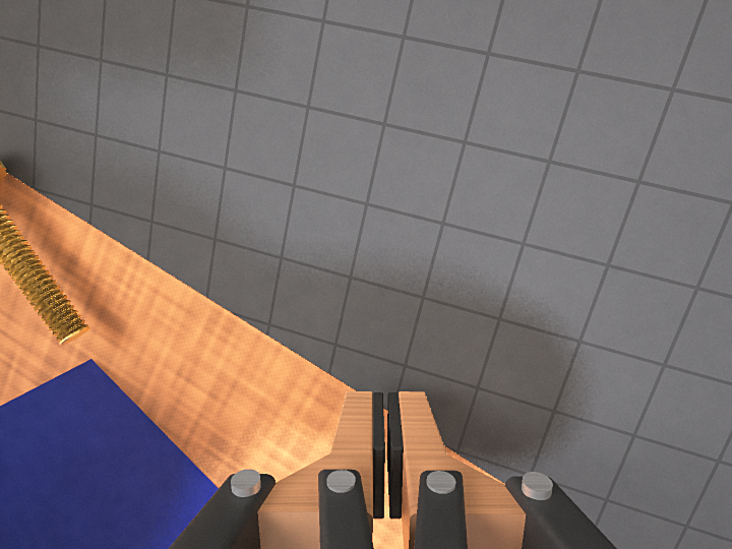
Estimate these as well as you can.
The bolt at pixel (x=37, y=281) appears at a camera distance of 121 millimeters.
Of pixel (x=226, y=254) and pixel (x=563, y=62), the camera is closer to pixel (x=563, y=62).
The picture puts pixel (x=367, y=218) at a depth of 112 millimeters.
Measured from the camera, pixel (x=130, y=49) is 115 millimeters away.
